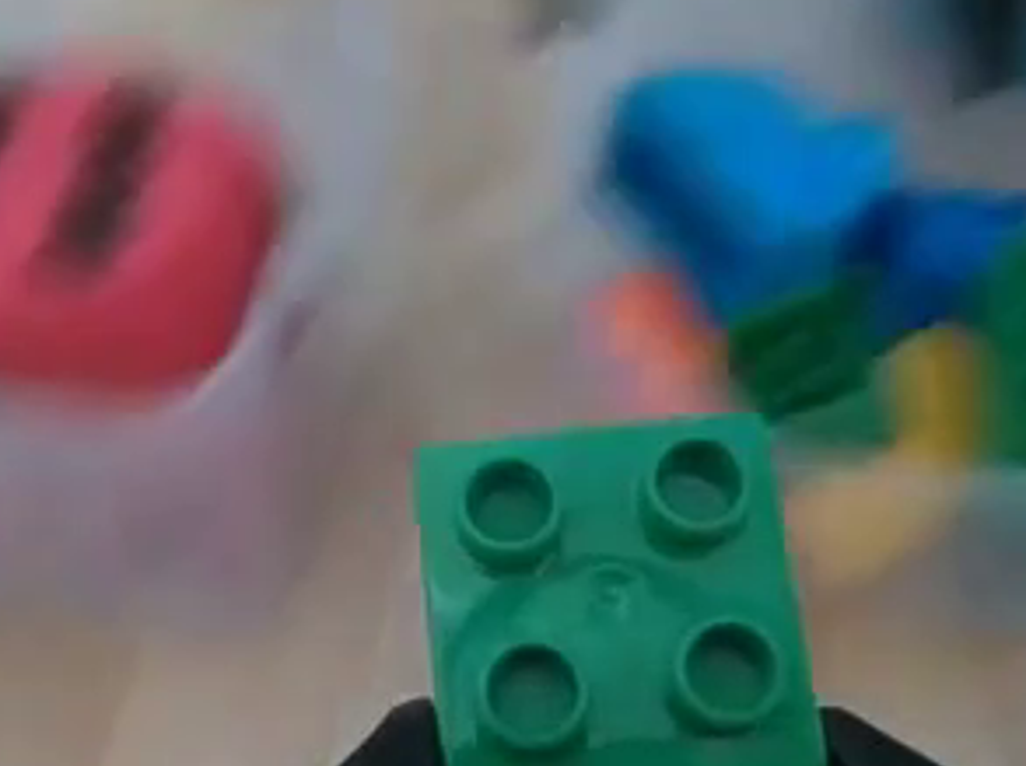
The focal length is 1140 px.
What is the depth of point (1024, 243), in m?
0.248
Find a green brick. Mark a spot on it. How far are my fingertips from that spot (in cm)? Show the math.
Where the fingertips would meet: at (618, 748), depth ~ 11.0 cm
Green brick: at (625, 701), depth ~ 9.2 cm
Forward = object depth - fingertip depth = 9.2 - 11.0 = -1.8 cm
Right of the fingertips ~ -0.1 cm
Down from the fingertips ~ -0.7 cm
Total distance = sqrt(forward**2 + right**2 + down**2) = sqrt((-1.8)**2 + (-0.1)**2 + (-0.7)**2) = 1.9 cm
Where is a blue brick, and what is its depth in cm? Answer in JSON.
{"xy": [751, 176], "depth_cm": 24.9}
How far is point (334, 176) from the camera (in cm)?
34.7
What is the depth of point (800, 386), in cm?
23.2
